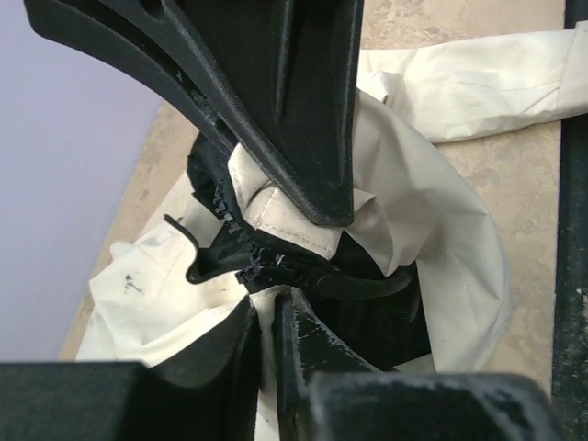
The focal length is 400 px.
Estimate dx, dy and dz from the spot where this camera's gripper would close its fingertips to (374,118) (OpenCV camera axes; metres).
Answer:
(0.038, -0.064, 0.005)

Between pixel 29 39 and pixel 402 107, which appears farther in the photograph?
pixel 29 39

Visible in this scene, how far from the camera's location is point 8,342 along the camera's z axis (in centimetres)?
62.8

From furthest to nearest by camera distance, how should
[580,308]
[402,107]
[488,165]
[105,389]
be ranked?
1. [402,107]
2. [488,165]
3. [580,308]
4. [105,389]

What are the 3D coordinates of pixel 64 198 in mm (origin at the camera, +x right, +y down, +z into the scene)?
(-401, -38, 691)

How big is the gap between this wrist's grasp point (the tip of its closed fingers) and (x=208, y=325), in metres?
0.294

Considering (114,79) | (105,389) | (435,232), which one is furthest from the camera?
(114,79)

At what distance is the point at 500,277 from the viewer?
0.193 meters

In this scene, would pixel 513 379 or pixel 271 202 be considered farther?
pixel 271 202

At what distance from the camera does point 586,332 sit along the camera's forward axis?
12.47 inches

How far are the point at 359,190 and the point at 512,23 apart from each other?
44.4 centimetres

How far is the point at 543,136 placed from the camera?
0.389 metres

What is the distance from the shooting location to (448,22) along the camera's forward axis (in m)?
0.508

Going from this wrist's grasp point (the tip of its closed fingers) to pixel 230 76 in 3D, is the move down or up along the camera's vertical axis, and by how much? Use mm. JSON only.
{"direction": "up", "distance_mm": 68}

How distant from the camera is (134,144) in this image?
79.6cm

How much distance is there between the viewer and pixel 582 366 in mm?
310

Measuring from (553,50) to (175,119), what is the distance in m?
0.624

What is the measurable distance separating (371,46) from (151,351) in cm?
49.4

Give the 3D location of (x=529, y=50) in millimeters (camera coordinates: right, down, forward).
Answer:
(242, -174, 401)

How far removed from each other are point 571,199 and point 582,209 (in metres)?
0.012

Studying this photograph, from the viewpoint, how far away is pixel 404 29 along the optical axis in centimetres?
54.5

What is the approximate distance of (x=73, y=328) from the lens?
0.697 m

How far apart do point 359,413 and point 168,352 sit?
0.439 m

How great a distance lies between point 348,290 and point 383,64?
0.435m

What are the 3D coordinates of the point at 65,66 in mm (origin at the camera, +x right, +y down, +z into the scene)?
(-393, -265, 680)

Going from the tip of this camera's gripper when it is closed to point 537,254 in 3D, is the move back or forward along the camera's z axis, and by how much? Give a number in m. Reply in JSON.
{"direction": "forward", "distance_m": 0.204}

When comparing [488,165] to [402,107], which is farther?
[402,107]
